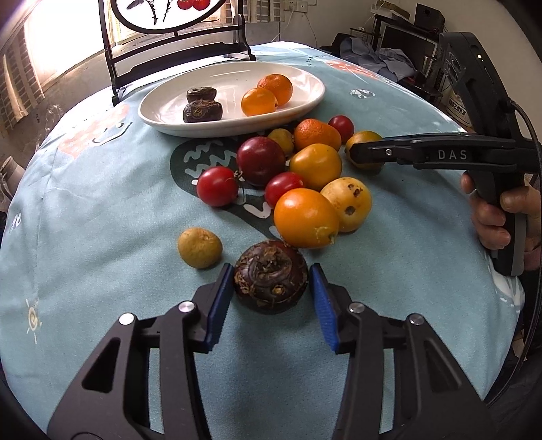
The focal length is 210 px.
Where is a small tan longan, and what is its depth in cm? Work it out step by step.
Position in the image: (200, 247)
Edges: (199, 227), (199, 269)
Size in the image = 269 - 227 = 42 px
True size: about 2.5 cm
Depth = focal length * true size / size in the image = 210 * 2.5 / 42 = 12.5 cm
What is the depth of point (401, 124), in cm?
24.2
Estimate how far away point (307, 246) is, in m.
0.113
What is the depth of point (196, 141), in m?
0.196
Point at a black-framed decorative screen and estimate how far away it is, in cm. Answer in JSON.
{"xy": [177, 56], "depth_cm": 36.4}
